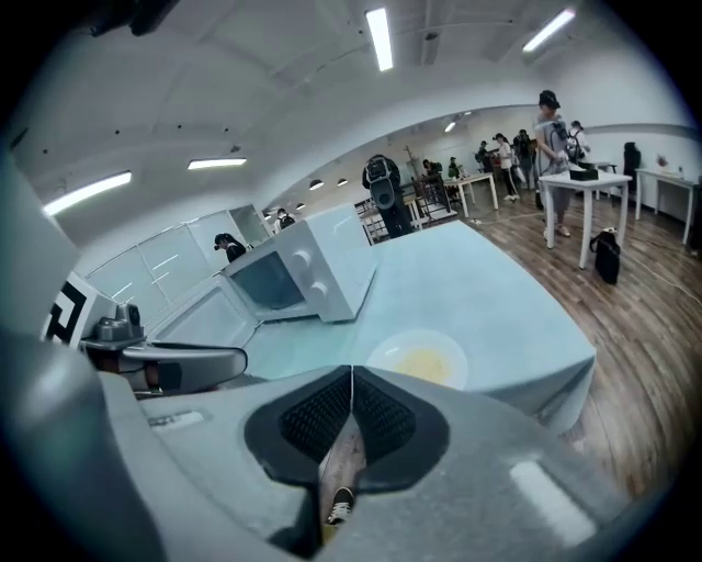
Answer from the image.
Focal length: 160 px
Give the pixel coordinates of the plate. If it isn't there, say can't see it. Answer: <422, 359>
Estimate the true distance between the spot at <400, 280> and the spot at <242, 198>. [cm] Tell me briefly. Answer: Measured in 3D, the distance from the spot at <400, 280> to the spot at <242, 198> is 463.7cm.
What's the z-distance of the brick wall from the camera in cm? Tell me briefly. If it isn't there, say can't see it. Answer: can't see it
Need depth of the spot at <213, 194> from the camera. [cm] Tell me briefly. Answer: The spot at <213, 194> sits 270.3cm from the camera.
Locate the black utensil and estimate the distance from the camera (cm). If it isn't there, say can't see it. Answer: can't see it
